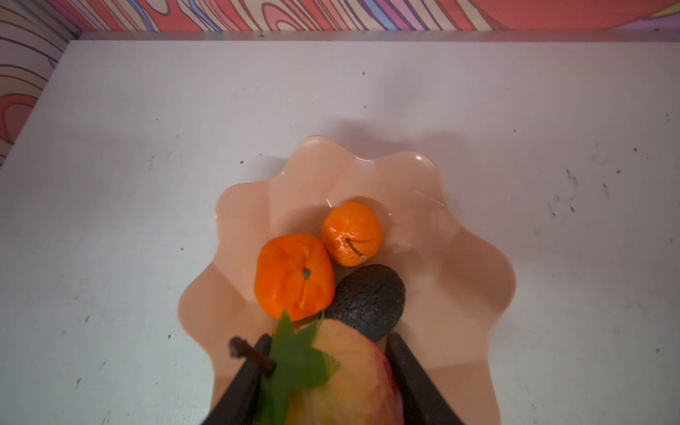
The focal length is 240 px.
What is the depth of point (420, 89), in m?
0.289
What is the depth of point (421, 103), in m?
0.284
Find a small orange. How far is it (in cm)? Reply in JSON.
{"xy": [351, 233], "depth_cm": 20.6}
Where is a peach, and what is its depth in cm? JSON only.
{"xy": [346, 379], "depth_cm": 6.4}
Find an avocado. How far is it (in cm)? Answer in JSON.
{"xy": [367, 300], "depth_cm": 18.2}
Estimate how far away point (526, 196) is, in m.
0.235
